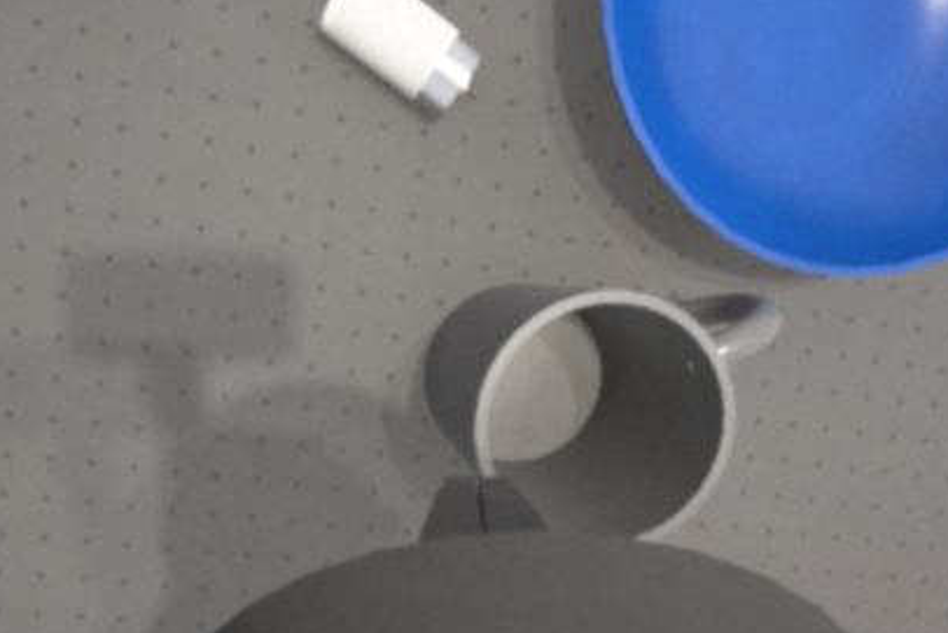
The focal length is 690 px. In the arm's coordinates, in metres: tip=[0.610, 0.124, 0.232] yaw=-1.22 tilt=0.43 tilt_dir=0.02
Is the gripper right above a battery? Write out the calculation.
Battery: pixel (400, 38)
Spot straight below the gripper: (390, 378)
Gap right in the image ≈ 0.004 m
Gap up in the image ≈ 0.115 m
Image right, in the arm's axes = (cos(yaw), sin(yaw)) = (cos(-1.22), sin(-1.22)) = (0.344, -0.939)
Image up, in the arm's axes = (-sin(yaw), cos(yaw)) = (0.939, 0.344)
Move = gap right × image right + gap up × image up = 0.004 × (0.344, -0.939) + 0.115 × (0.939, 0.344) = (0.109, 0.036) m
Goal = tip + move = (0.610, 0.124) + (0.109, 0.036) = (0.719, 0.160) m
Distance to move = √(0.109² + 0.036²) = 0.115 m
Lined up (within 0.02 m)? 0.115 ≥ 0.02, so no
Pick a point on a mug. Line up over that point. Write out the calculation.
Mug: pixel (594, 398)
Spot straight below the gripper: (390, 378)
Gap right in the image ≈ 0.078 m
Gap up in the image ≈ -0.010 m
Image right, in the arm's axes = (cos(yaw), sin(yaw)) = (cos(-1.22), sin(-1.22)) = (0.344, -0.939)
Image up, in the arm's axes = (-sin(yaw), cos(yaw)) = (0.939, 0.344)
Move = gap right × image right + gap up × image up = 0.078 × (0.344, -0.939) + (-0.010) × (0.939, 0.344) = (0.017, -0.077) m
Goal = tip + move = (0.610, 0.124) + (0.017, -0.077) = (0.627, 0.047) m
Distance to move = √(0.017² + (-0.077)²) = 0.079 m
Lined up to begin with (within 0.02 m)? 0.079 ≥ 0.02, so no
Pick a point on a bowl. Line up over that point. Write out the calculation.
Bowl: pixel (806, 80)
Spot straight below the gripper: (390, 378)
Gap right in the image ≈ 0.158 m
Gap up in the image ≈ 0.107 m
Image right, in the arm's axes = (cos(yaw), sin(yaw)) = (cos(-1.22), sin(-1.22)) = (0.344, -0.939)
Image up, in the arm's axes = (-sin(yaw), cos(yaw)) = (0.939, 0.344)
Move = gap right × image right + gap up × image up = 0.158 × (0.344, -0.939) + 0.107 × (0.939, 0.344) = (0.155, -0.112) m
Goal = tip + move = (0.610, 0.124) + (0.155, -0.112) = (0.765, 0.012) m
Distance to move = √(0.155² + (-0.112)²) = 0.191 m
Lined up to begin with (within 0.02 m)? 0.191 ≥ 0.02, so no
